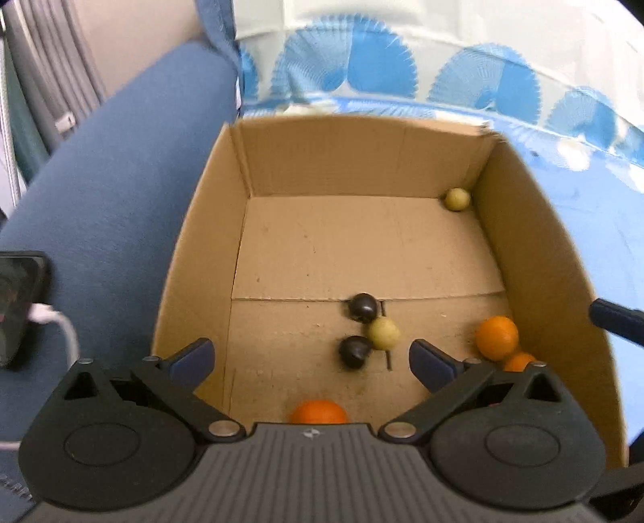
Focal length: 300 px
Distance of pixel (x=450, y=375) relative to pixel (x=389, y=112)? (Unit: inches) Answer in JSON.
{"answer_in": 19.2}
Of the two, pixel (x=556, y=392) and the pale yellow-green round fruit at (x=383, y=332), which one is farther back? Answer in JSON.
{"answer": "pale yellow-green round fruit at (x=383, y=332)"}
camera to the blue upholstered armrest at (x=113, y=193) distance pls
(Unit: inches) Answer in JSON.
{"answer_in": 7.7}
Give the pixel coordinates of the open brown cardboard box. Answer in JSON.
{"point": [362, 250]}
